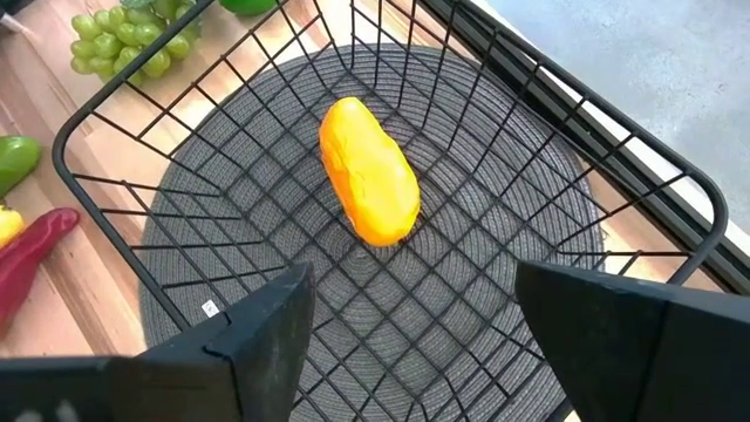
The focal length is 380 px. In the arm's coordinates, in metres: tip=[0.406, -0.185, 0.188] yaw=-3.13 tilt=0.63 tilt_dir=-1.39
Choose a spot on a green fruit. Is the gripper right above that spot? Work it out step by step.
Green fruit: at (82, 47)
Spot straight below the gripper: (426, 299)
Gap right in the picture ≈ -0.284 m
Gap up in the picture ≈ 0.204 m
Picture right, in the arm's axes = (cos(yaw), sin(yaw)) = (cos(-3.13), sin(-3.13)) = (-1.000, -0.012)
Picture up, in the arm's axes = (-sin(yaw), cos(yaw)) = (0.012, -1.000)
Move = gap right * picture right + gap up * picture up = -0.284 * (-1.000, -0.012) + 0.204 * (0.012, -1.000) = (0.286, -0.201) m
New position = tip + move = (0.406, -0.185) + (0.286, -0.201) = (0.692, -0.386) m
Length of the move = sqrt(0.286^2 + (-0.201)^2) = 0.350 m
Lined up (within 0.02 m)? 0.350 >= 0.02, so no
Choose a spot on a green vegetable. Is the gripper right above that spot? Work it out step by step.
Green vegetable: at (19, 147)
Spot straight below the gripper: (426, 299)
Gap right in the picture ≈ -0.343 m
Gap up in the picture ≈ 0.124 m
Picture right, in the arm's axes = (cos(yaw), sin(yaw)) = (cos(-3.13), sin(-3.13)) = (-1.000, -0.012)
Picture up, in the arm's axes = (-sin(yaw), cos(yaw)) = (0.012, -1.000)
Move = gap right * picture right + gap up * picture up = -0.343 * (-1.000, -0.012) + 0.124 * (0.012, -1.000) = (0.344, -0.120) m
New position = tip + move = (0.406, -0.185) + (0.344, -0.120) = (0.750, -0.305) m
Length of the move = sqrt(0.344^2 + (-0.120)^2) = 0.364 m
Lined up (within 0.02 m)? 0.364 >= 0.02, so no
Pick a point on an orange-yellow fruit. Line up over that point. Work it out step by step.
Orange-yellow fruit: at (370, 175)
Spot straight below the gripper: (426, 299)
Gap right in the picture ≈ -0.035 m
Gap up in the picture ≈ 0.080 m
Picture right, in the arm's axes = (cos(yaw), sin(yaw)) = (cos(-3.13), sin(-3.13)) = (-1.000, -0.012)
Picture up, in the arm's axes = (-sin(yaw), cos(yaw)) = (0.012, -1.000)
Move = gap right * picture right + gap up * picture up = -0.035 * (-1.000, -0.012) + 0.080 * (0.012, -1.000) = (0.036, -0.080) m
New position = tip + move = (0.406, -0.185) + (0.036, -0.080) = (0.442, -0.265) m
Length of the move = sqrt(0.036^2 + (-0.080)^2) = 0.088 m
Lined up before moving (within 0.02 m)? 0.088 >= 0.02, so no
